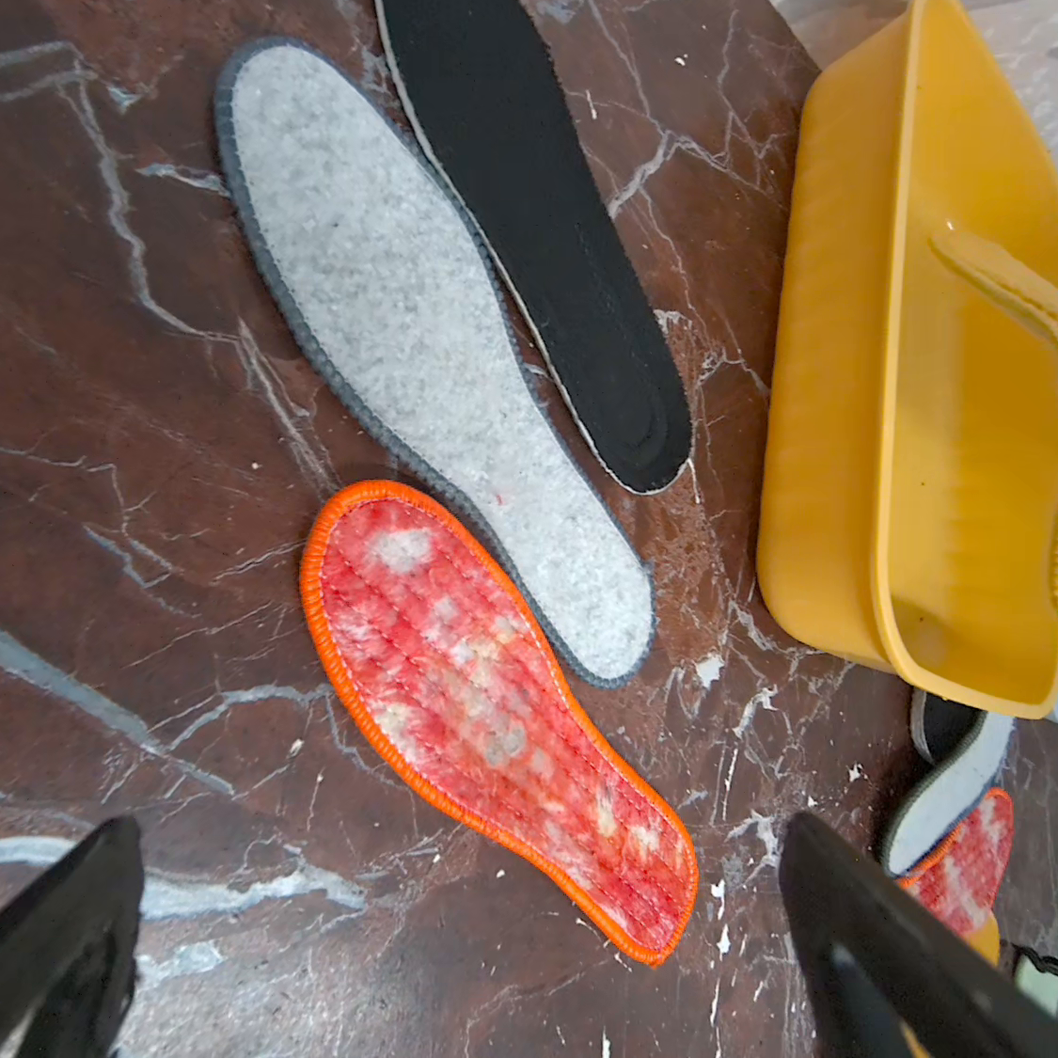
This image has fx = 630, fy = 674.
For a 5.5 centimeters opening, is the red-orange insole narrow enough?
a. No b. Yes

a

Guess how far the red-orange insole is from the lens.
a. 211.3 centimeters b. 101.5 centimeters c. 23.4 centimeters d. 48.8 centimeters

c

